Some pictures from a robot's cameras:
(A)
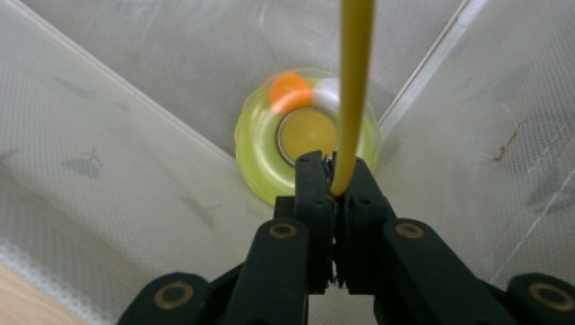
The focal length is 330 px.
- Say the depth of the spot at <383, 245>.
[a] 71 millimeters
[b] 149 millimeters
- a
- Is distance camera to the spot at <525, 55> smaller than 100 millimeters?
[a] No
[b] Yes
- a
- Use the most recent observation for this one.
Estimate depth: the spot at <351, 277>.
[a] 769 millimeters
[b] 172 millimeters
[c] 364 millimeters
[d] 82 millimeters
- d
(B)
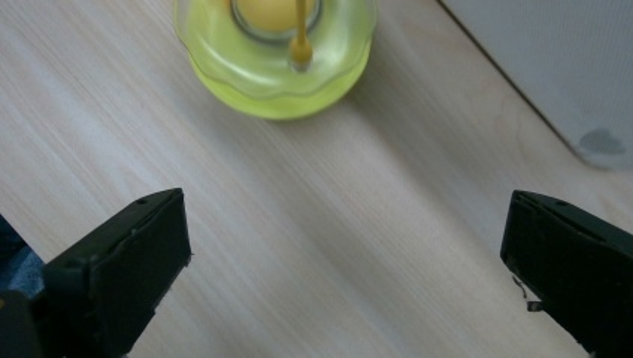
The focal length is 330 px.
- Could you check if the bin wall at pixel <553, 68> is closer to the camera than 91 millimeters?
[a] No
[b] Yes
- a
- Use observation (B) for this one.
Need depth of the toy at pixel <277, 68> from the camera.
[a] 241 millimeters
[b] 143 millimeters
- b
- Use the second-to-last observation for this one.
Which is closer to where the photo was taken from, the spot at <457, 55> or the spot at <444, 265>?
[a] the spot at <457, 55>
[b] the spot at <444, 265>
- b
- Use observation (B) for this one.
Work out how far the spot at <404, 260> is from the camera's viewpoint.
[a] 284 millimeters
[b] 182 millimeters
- b
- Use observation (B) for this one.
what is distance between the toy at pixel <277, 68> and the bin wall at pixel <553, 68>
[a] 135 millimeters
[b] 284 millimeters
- a
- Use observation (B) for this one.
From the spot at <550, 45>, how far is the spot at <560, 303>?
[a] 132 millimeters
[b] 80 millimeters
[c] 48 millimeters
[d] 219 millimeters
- a
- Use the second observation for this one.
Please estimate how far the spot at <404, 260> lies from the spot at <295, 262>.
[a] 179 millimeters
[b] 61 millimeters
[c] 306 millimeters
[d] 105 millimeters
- b
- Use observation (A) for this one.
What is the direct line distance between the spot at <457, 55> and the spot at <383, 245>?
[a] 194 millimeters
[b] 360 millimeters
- a
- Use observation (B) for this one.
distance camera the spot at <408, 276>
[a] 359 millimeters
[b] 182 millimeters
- b
